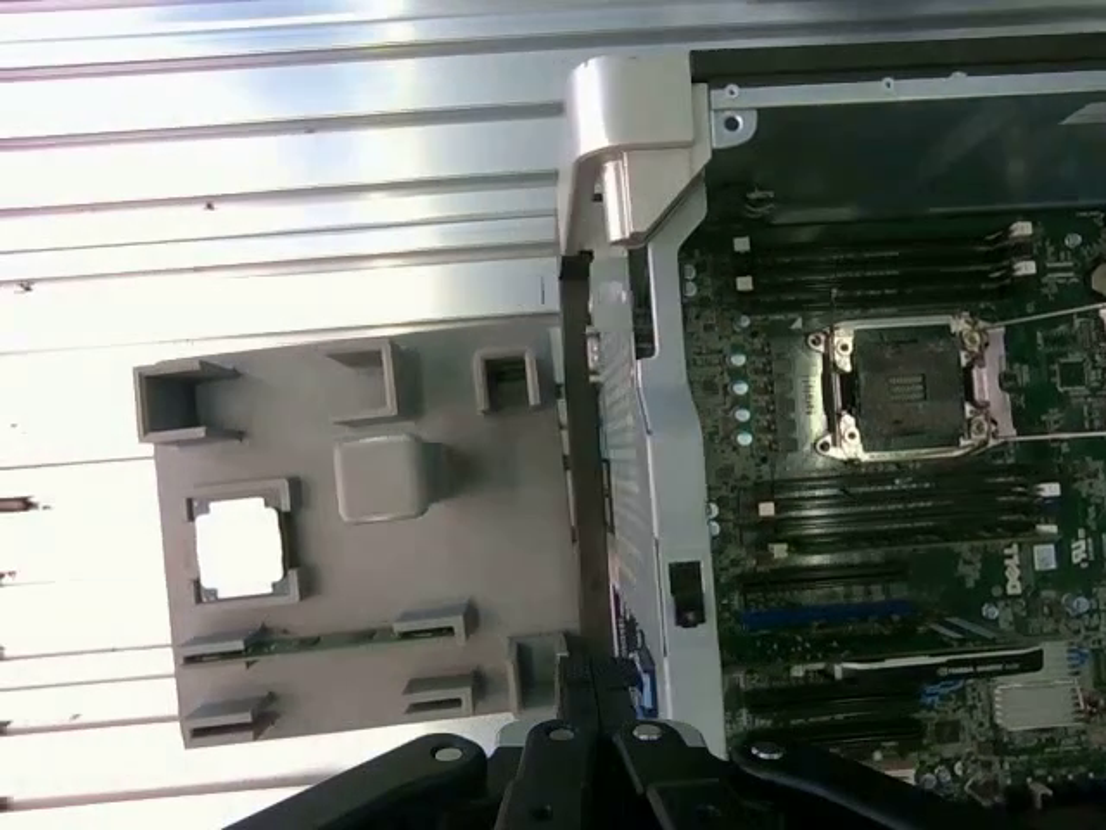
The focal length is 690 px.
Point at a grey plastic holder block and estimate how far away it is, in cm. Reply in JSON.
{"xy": [166, 388], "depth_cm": 34.4}
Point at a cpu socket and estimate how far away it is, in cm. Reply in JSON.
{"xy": [911, 393], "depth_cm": 36.1}
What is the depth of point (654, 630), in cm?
22.2
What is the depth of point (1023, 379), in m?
0.366
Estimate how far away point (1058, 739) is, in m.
0.358
